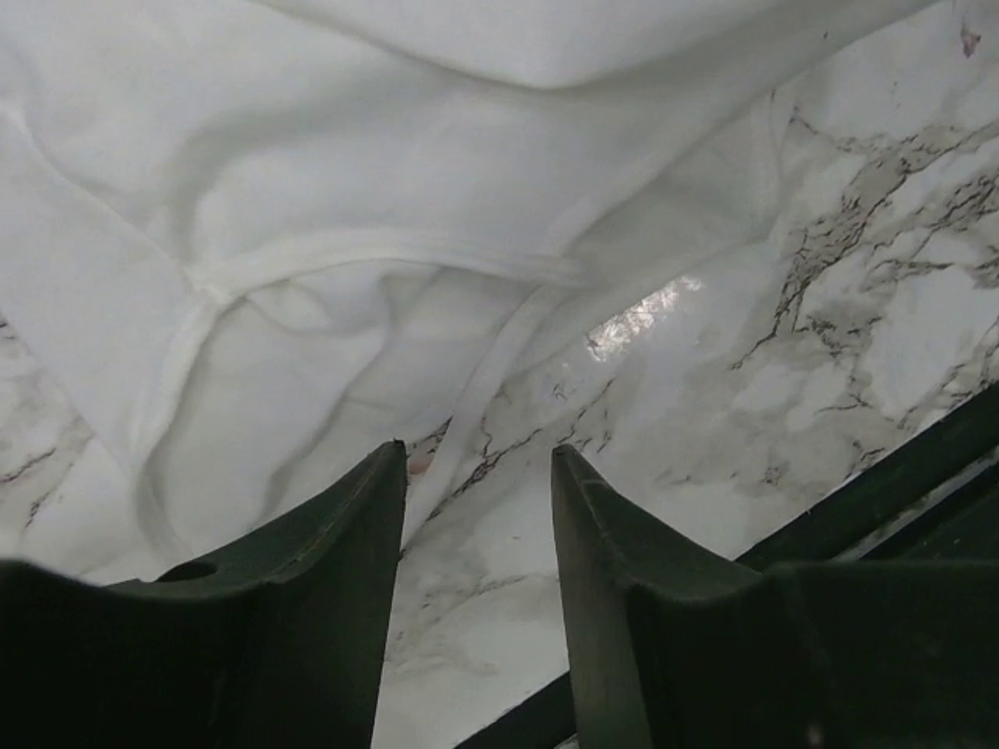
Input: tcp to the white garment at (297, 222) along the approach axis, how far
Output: 62 millimeters
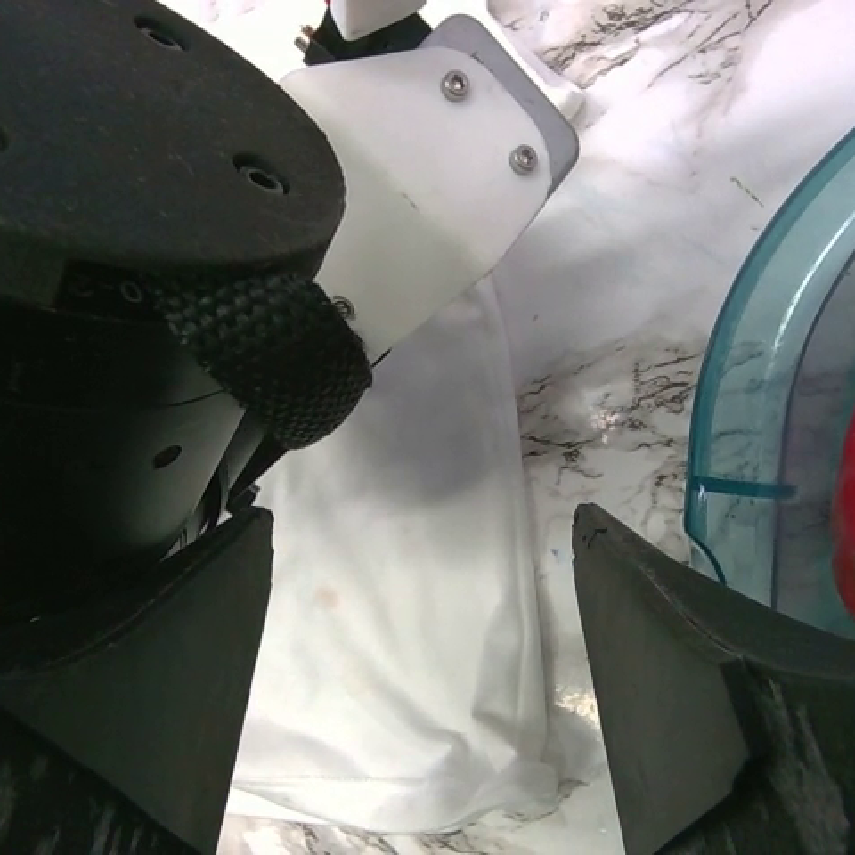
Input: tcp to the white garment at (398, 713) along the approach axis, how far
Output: 7 millimeters
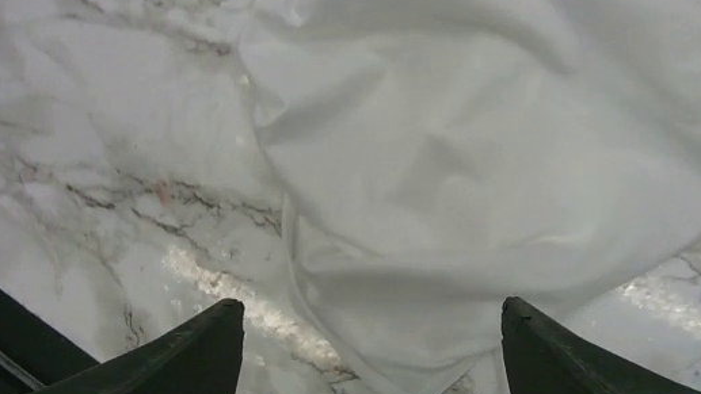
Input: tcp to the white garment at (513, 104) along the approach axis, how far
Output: 125 millimeters
